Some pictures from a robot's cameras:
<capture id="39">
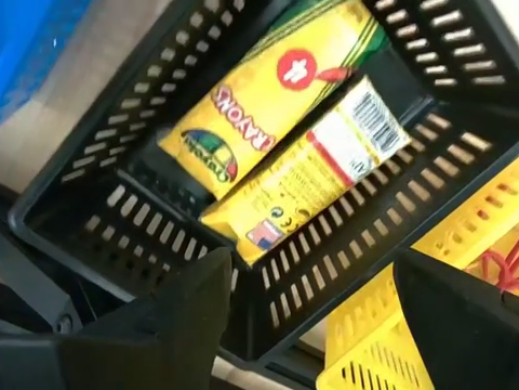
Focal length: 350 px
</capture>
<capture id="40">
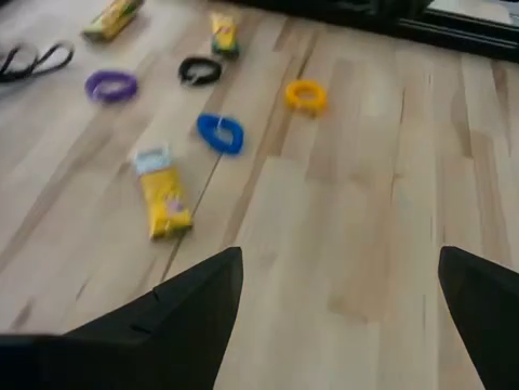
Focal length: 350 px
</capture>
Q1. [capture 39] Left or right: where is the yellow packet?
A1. Right

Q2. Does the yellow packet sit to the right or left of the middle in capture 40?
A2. Left

